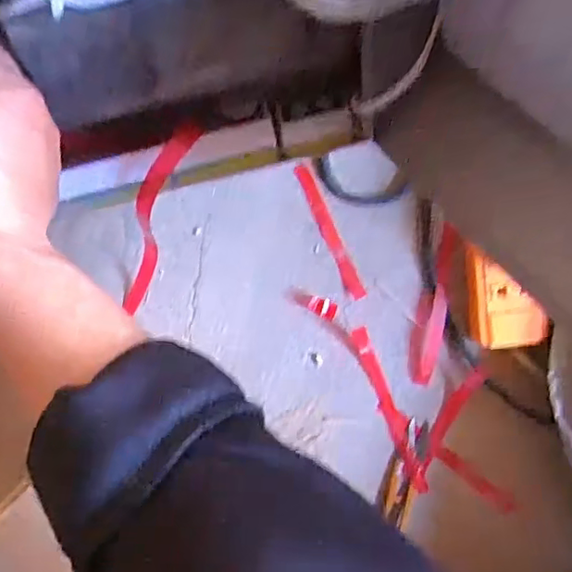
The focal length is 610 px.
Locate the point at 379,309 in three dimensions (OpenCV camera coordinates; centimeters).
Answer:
(7.5, 1.9, 48.6)

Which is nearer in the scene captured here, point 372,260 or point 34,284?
point 34,284

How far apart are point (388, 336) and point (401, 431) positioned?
3.02 inches

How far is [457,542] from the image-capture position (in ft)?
1.603

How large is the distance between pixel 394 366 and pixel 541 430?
119 mm

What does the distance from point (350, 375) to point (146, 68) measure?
281 millimetres

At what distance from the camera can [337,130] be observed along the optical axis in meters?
0.353

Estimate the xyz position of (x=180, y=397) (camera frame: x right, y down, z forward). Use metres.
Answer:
(-0.033, 0.035, 0.193)

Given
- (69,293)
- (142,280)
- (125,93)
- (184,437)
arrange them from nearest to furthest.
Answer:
(184,437), (69,293), (125,93), (142,280)

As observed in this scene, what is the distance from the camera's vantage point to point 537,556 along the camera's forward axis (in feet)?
1.538

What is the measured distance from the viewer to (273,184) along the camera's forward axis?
18.61 inches

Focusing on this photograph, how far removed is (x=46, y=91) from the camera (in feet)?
0.915

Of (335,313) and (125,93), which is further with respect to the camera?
(335,313)

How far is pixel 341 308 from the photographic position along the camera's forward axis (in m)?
0.474

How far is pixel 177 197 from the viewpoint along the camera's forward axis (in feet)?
1.528

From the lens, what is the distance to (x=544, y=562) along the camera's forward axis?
467 millimetres

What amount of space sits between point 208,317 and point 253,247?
6.5 centimetres

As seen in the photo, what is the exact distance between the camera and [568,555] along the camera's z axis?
18.21 inches

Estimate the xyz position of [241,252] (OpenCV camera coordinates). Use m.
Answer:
(-0.035, -0.027, 0.477)

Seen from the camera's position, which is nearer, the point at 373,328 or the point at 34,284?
the point at 34,284

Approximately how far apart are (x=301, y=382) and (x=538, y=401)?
0.180 m

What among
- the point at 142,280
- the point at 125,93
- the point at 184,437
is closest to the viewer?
the point at 184,437

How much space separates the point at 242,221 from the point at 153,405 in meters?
0.300
